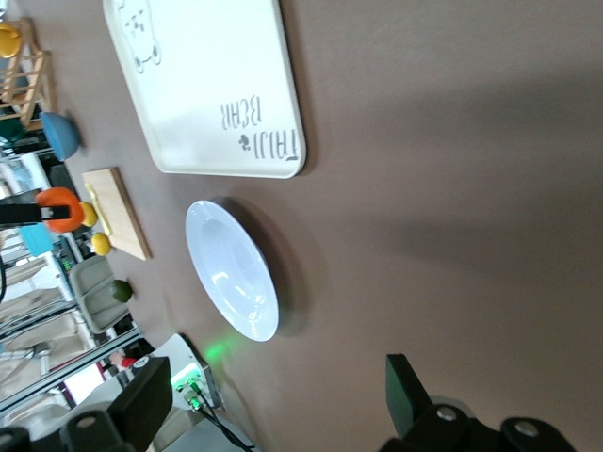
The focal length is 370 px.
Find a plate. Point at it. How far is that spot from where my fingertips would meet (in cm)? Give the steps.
Where the fingertips would meet: at (279, 360), depth ≈ 16.4 cm
Plate: at (231, 267), depth ≈ 57.0 cm
Ahead = object depth - fingertip depth = 57.0 - 16.4 = 40.6 cm
Right of the fingertips ≈ -10.2 cm
Down from the fingertips ≈ 0.3 cm
Distance = sqrt(ahead^2 + right^2 + down^2) = sqrt(40.6^2 + (-10.2)^2 + 0.3^2) = 41.9 cm
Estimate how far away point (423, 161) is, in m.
0.27
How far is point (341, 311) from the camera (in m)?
0.41
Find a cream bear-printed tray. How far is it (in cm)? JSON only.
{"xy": [205, 66], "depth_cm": 42.1}
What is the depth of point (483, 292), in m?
0.27
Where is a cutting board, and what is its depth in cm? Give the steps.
Position in the image: (128, 239)
Opposite edges: (99, 170), (135, 256)
Size in the image = sqrt((135 - 99)^2 + (256 - 170)^2) = 93 px
Physical size ≈ 24.0 cm
Depth = focal length * physical size / size in the image = 370 * 24.0 / 93 = 95.5 cm
